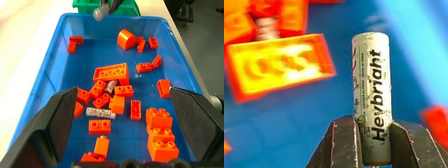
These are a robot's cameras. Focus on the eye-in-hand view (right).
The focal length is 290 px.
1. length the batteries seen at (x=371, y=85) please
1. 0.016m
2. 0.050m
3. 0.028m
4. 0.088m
2
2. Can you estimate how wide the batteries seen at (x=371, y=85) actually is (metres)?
0.014m
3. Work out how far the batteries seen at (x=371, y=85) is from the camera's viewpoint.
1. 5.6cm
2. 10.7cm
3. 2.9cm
2
